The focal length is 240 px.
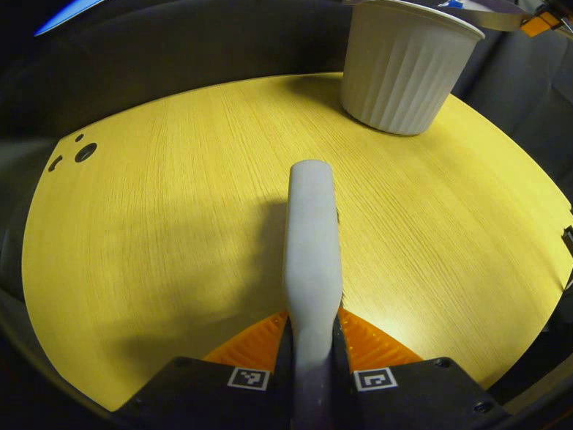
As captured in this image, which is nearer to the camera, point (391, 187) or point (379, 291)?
point (379, 291)

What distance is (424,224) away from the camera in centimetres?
22.0

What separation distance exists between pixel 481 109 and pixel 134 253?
86.6 cm

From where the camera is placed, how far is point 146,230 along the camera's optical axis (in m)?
0.21

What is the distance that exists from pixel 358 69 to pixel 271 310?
1.096 feet

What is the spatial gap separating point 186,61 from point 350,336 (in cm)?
46.6

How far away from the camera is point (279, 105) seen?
1.077 ft

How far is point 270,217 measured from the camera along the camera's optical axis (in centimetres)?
22.3

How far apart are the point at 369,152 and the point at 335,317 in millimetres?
234

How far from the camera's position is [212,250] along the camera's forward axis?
0.665 feet

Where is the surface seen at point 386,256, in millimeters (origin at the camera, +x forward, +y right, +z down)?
(201, 92, 45)

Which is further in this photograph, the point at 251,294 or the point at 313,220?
the point at 251,294

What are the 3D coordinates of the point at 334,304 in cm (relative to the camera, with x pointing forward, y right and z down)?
(11.4, 2.4, 5.4)

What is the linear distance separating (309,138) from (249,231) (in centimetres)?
16.0

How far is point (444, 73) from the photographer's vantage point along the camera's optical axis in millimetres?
186

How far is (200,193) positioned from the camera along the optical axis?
0.773 ft

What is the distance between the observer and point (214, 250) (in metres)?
0.20

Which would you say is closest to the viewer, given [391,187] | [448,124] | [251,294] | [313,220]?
[313,220]

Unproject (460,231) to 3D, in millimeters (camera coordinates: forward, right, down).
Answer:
(214, 198, 24)

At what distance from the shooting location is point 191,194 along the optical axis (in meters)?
0.23

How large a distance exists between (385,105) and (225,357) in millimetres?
340

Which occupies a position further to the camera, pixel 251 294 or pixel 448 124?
pixel 448 124

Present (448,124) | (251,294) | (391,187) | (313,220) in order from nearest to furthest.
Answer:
(313,220), (251,294), (391,187), (448,124)
